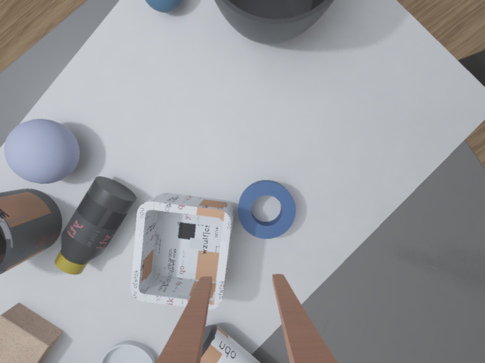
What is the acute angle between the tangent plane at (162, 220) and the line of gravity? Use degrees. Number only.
90
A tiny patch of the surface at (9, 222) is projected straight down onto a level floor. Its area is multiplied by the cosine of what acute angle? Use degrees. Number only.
89
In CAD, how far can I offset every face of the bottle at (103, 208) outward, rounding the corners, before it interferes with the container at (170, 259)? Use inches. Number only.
0.5
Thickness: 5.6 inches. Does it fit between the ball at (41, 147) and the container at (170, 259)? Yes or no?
no
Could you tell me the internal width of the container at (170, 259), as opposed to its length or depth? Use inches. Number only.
2.8
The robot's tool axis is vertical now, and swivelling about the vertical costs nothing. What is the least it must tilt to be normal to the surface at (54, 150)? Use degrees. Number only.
48
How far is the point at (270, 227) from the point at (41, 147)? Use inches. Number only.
8.9
